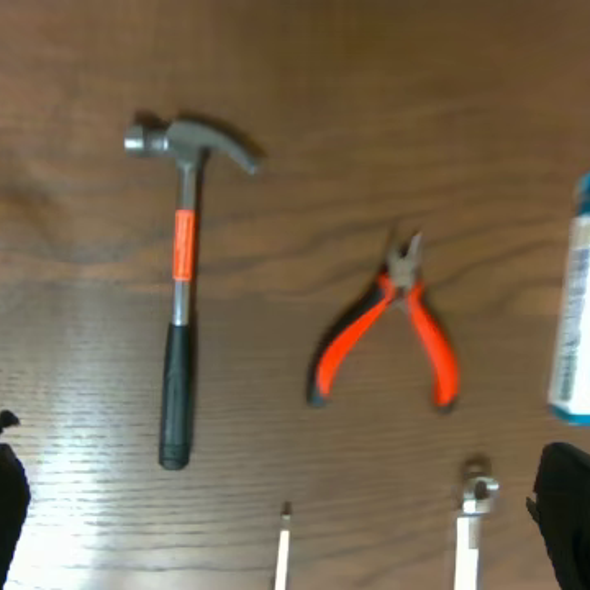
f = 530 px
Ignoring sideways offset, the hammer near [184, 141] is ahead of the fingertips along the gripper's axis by 19.7 cm.
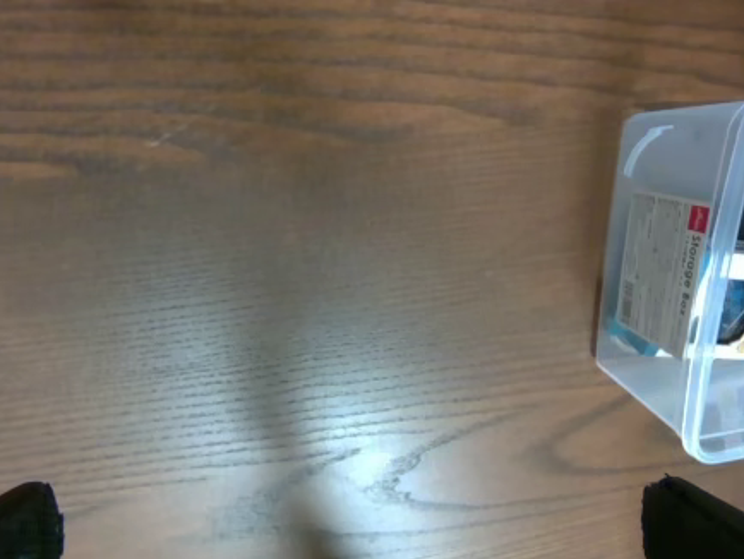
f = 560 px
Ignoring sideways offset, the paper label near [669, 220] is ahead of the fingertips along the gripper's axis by 20.7 cm.
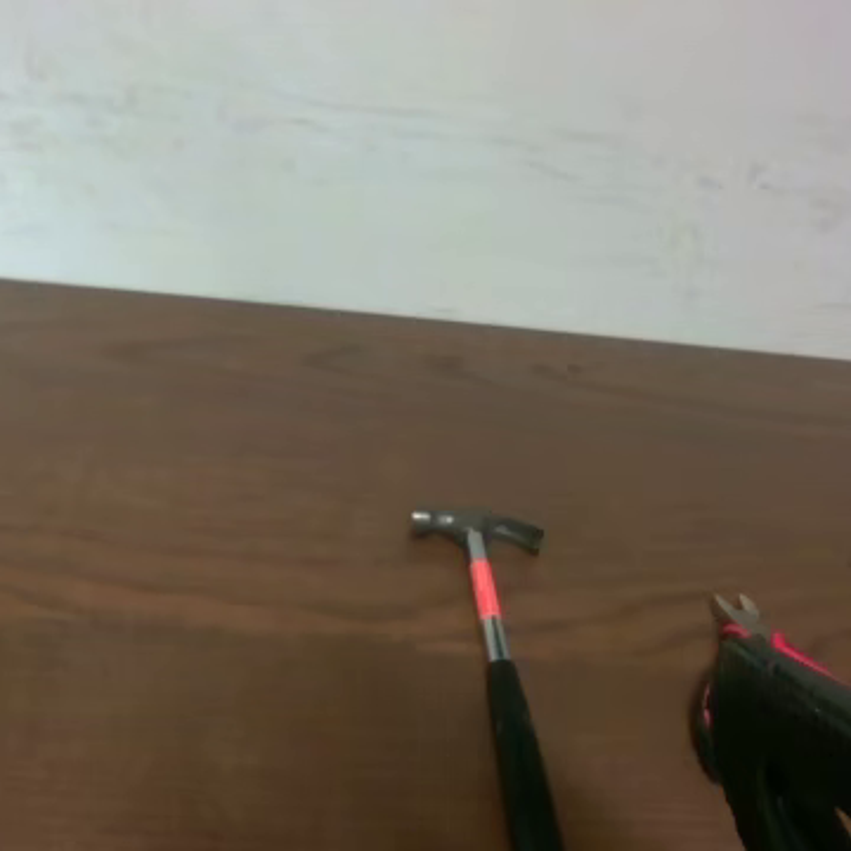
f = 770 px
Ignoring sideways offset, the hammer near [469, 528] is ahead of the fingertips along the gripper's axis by 25.4 cm.
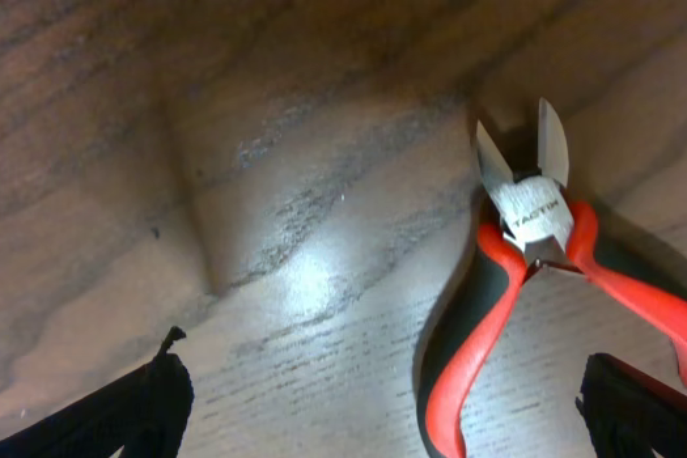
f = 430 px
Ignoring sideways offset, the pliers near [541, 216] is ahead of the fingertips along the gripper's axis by 1.1 cm.
